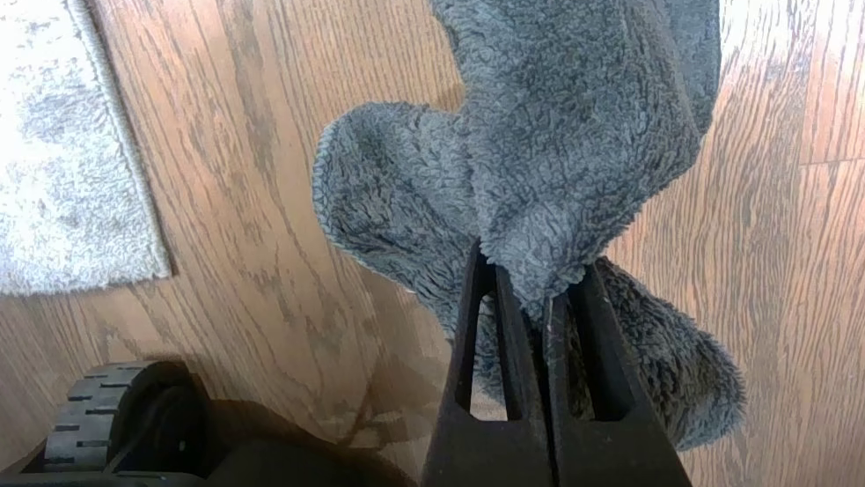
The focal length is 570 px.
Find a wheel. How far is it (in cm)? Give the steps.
Position in the image: (113, 394)
Endpoints: (82, 379), (130, 437)
Span in the image = √((130 − 82)² + (437 − 379)²) = 75 px
Actual span ≈ 6.3 cm
Depth = focal length × actual span / span in the image = 570 × 6.3 / 75 = 47.9 cm
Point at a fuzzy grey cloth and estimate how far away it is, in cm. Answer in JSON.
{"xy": [34, 210], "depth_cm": 45.6}
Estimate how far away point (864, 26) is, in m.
0.409
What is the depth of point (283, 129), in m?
0.447
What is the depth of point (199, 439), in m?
0.537
